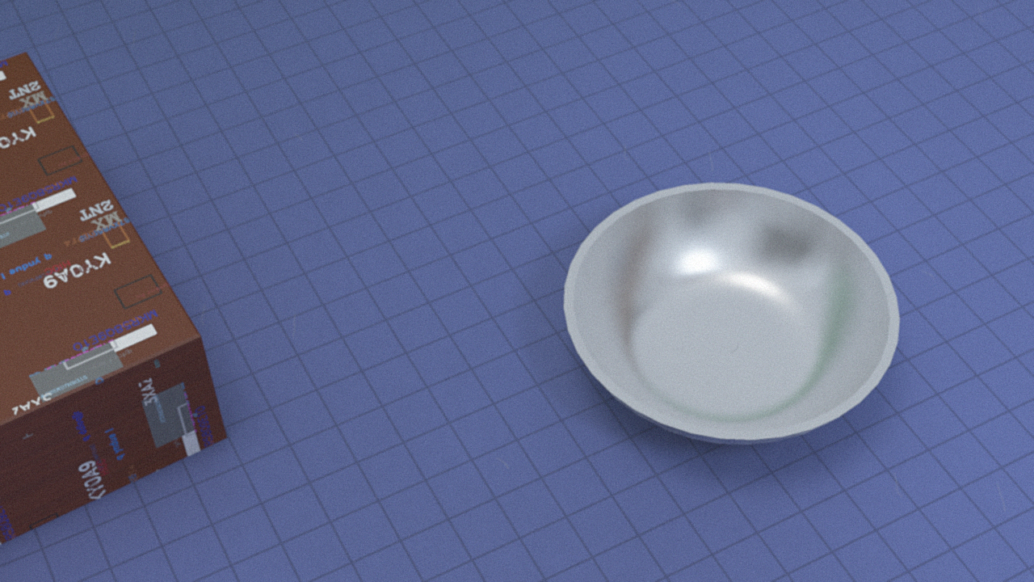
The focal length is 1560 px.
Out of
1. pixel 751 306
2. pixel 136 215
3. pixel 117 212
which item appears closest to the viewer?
pixel 117 212

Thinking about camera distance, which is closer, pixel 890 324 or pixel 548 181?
pixel 890 324

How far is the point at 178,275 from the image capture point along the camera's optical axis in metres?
0.536

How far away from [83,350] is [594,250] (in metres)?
0.164

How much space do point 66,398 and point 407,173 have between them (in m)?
0.172

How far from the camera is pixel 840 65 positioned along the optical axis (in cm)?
60.5

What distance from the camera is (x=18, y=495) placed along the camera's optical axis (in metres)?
0.456

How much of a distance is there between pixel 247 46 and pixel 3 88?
0.385ft

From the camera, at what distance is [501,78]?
0.601 m

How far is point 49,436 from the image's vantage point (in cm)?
44.6

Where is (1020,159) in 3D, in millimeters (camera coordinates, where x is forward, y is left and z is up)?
(571, -185, 48)

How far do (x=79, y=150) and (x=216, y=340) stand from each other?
76 mm

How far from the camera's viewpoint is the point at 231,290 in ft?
1.745

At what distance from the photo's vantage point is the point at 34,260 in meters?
0.470

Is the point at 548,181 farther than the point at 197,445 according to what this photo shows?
Yes

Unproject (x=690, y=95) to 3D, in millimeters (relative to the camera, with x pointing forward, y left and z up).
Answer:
(594, -66, 74)

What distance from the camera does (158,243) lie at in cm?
54.6

